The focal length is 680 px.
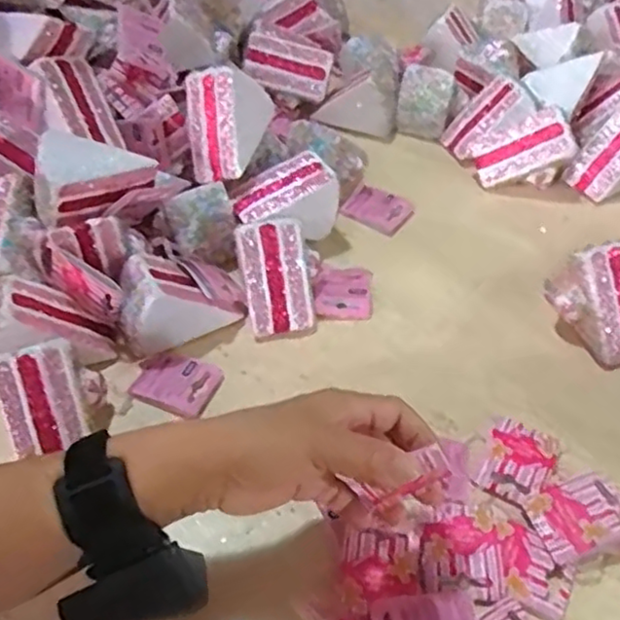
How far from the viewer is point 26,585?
0.33m

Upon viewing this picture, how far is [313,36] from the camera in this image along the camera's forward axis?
28.92 inches

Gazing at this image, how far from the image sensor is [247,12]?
2.242 ft

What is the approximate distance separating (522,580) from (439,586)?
2.01 inches

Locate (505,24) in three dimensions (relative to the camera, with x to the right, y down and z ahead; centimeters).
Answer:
(22.2, -32.3, 77.5)

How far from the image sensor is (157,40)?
23.35 inches

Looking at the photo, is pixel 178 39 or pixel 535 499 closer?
pixel 535 499

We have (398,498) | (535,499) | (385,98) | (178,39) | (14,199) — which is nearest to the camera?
(398,498)

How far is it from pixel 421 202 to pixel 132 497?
0.40m

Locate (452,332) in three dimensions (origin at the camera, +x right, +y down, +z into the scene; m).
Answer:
(0.114, 0.018, 0.543)

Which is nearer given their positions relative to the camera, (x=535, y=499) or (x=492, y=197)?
(x=535, y=499)

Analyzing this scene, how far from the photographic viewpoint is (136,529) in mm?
329

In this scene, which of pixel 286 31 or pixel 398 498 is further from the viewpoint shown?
pixel 286 31

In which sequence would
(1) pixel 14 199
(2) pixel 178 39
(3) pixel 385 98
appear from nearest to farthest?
1. (1) pixel 14 199
2. (2) pixel 178 39
3. (3) pixel 385 98

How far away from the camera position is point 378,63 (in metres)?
0.67

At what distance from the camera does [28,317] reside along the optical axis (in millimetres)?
439

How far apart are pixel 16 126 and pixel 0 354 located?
17.9cm

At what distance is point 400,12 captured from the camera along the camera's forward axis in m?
0.93

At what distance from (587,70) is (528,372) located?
13.08 inches

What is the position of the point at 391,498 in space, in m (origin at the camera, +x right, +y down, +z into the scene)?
(0.045, 0.105, 0.375)

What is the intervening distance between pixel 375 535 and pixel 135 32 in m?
0.45

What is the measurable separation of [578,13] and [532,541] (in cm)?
62.1

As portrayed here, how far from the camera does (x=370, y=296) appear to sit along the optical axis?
1.780 ft
